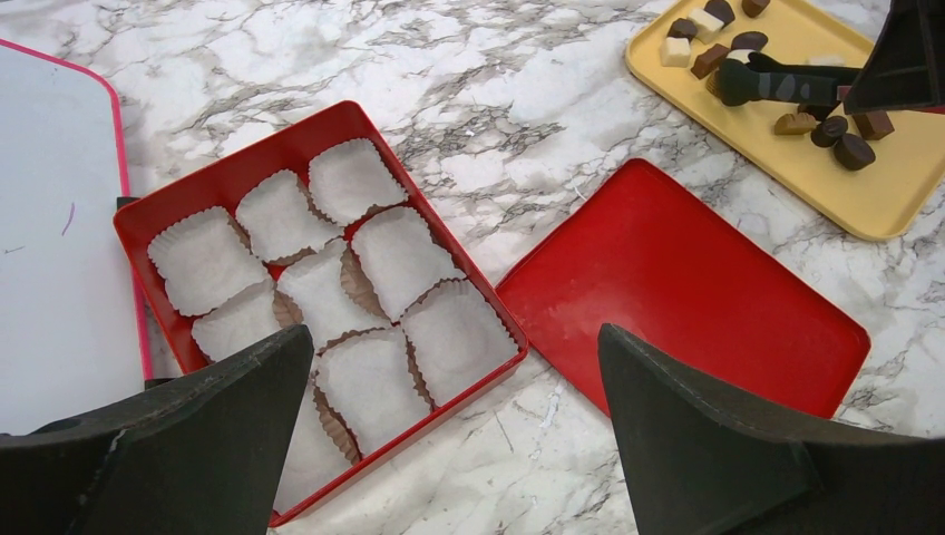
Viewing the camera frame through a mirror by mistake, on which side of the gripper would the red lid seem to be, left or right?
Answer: left
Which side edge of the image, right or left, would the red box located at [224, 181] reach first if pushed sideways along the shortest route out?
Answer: left
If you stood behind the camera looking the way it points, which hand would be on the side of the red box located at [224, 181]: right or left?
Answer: left
